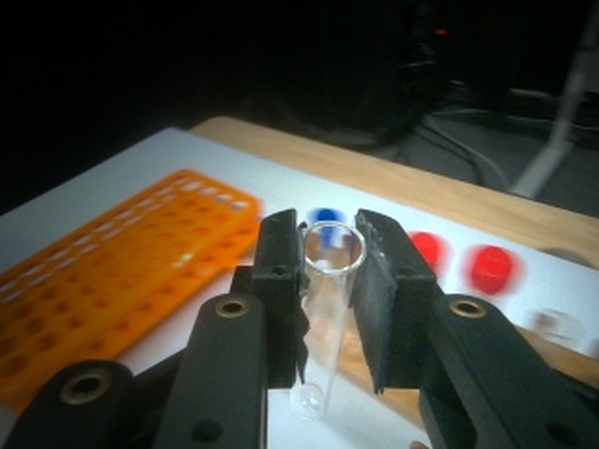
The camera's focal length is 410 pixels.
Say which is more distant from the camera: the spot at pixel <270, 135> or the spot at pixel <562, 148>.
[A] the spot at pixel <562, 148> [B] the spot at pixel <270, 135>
A
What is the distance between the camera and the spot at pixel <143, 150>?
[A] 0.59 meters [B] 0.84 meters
A
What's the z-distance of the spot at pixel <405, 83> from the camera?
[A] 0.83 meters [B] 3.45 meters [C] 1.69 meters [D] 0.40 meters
C
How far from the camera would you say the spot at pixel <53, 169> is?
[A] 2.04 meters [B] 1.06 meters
B
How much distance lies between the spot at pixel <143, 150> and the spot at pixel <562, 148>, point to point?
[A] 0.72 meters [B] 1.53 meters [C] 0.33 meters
B
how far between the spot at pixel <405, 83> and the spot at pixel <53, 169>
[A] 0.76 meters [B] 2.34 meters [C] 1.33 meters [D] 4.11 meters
C
